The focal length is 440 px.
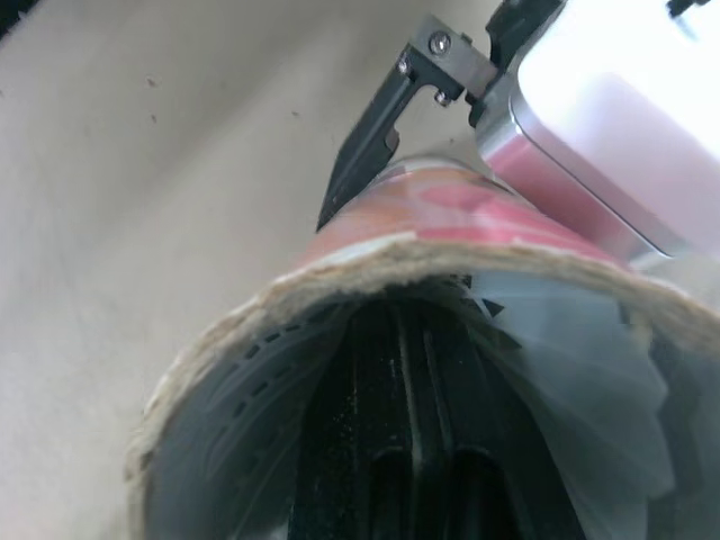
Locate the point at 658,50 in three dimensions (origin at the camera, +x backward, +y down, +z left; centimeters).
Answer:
(-6.1, -3.1, -4.2)

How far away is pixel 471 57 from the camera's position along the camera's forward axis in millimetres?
101

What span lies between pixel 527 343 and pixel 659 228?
0.092 feet

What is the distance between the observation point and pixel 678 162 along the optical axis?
0.213ft

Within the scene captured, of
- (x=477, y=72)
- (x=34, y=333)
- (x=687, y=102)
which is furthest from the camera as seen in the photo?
(x=34, y=333)

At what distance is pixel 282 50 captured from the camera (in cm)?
17.8

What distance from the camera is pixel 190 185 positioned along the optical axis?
0.169 metres

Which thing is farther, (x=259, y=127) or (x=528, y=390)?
(x=259, y=127)

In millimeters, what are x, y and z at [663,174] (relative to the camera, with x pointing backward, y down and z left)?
(-66, -15, -46)

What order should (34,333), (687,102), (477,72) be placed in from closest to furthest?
(687,102) < (477,72) < (34,333)

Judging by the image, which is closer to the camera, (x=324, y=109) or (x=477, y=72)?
(x=477, y=72)

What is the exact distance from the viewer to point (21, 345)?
0.505 ft

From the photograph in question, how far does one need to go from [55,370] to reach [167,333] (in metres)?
0.039

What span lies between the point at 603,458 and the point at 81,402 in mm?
165

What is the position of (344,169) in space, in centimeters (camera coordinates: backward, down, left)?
(-11.8, -2.7, 0.4)

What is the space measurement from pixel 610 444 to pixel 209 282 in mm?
141

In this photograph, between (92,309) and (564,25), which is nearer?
(564,25)

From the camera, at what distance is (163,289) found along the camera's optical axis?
6.48 inches

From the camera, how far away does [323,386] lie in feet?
0.213

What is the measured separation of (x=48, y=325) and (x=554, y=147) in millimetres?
171

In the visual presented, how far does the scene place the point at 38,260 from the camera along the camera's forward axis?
0.157 metres

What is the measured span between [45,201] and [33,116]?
0.032 m

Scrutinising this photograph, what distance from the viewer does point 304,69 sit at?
17.9cm
